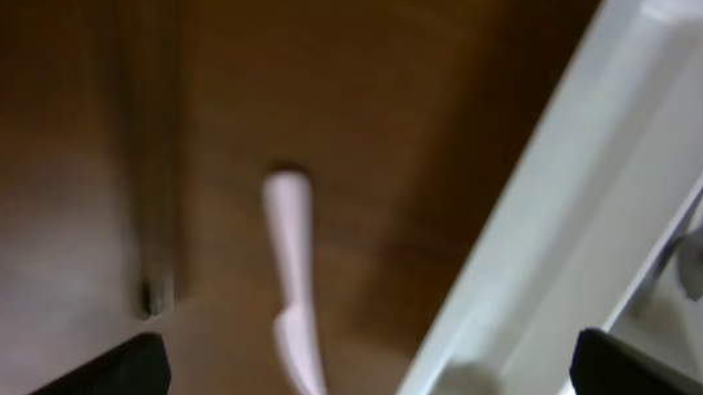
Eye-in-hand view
> Report the depth value at the spot at pixel column 657, row 7. Report lengths in mm. Number only.
233
> Looking at this photo, what's the depth of the spot at pixel column 452, row 133 (mm)? Number only.
267
> What's the distance from my viewpoint to the spot at pixel column 481, row 128 (mm)? Number only.
265
> how much behind the spot at pixel column 525, row 52 is the spot at pixel column 248, row 341
Report lengths in mm. Number only.
61
> Is the spot at pixel column 115, row 46 at less than 370 mm from the camera? Answer yes or no.
yes
> So how far away from us is the spot at pixel column 520, row 258 in this picture (mm)? Number only.
288
